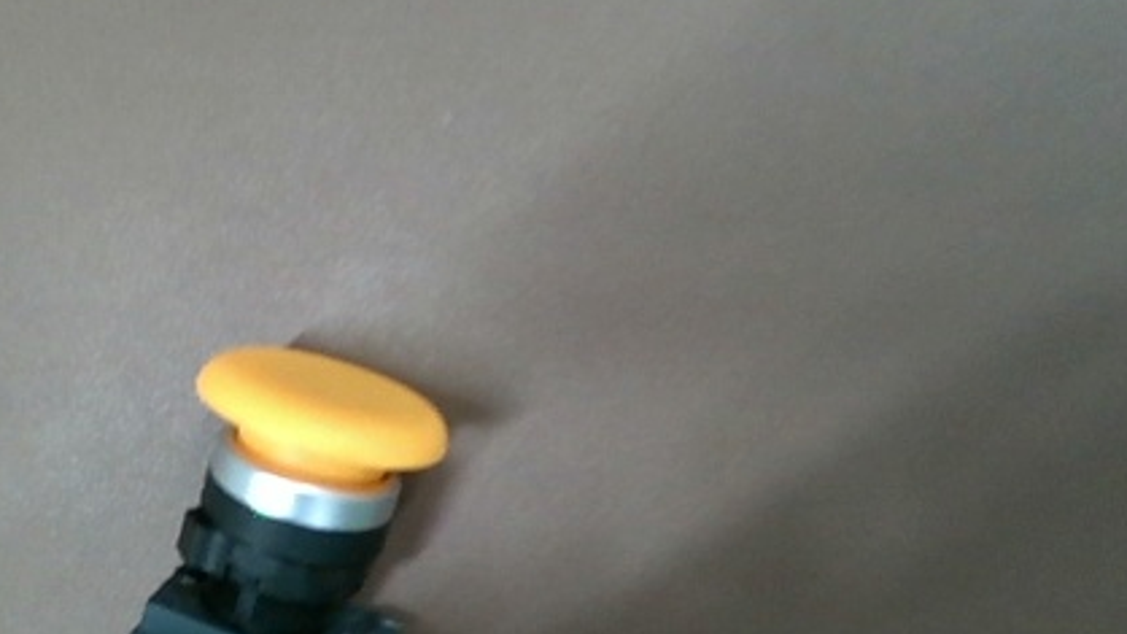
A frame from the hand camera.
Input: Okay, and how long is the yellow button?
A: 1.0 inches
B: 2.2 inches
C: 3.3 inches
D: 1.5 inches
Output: D
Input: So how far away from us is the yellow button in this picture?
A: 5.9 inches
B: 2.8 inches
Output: A
